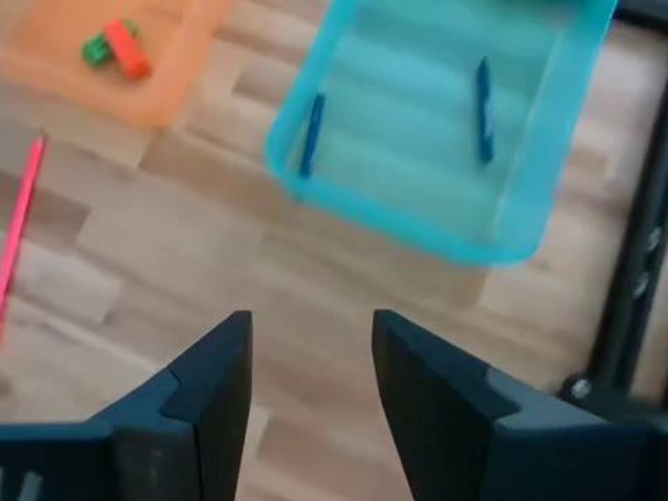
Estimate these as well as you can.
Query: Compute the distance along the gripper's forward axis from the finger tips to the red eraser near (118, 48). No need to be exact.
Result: 0.31 m
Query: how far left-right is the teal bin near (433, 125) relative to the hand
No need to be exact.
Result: right 0.12 m
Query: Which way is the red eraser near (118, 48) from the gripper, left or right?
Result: left
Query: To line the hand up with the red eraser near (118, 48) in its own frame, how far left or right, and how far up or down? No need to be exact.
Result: left 0.14 m, up 0.08 m
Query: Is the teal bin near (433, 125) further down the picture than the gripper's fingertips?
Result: no
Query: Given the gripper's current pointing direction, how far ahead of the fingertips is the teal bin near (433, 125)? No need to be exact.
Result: 0.29 m
